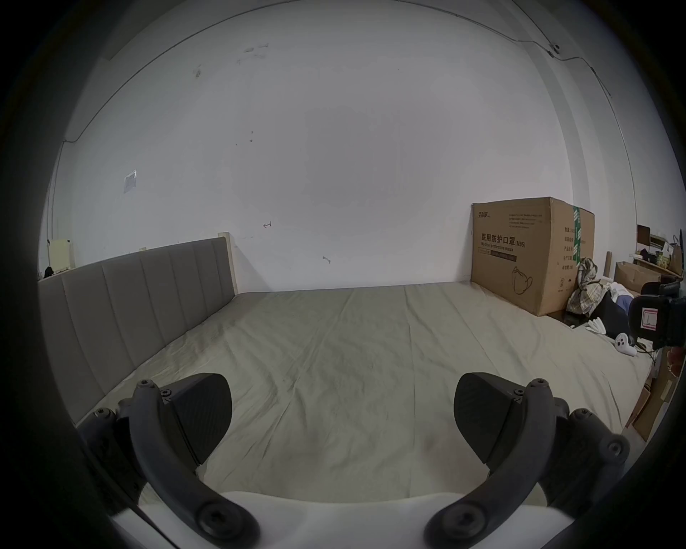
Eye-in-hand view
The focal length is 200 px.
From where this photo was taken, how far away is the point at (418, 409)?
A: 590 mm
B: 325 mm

B

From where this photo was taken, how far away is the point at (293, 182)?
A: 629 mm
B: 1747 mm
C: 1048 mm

C

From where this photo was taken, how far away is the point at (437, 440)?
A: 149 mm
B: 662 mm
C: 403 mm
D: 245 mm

D

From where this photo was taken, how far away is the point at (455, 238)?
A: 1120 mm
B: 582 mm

A

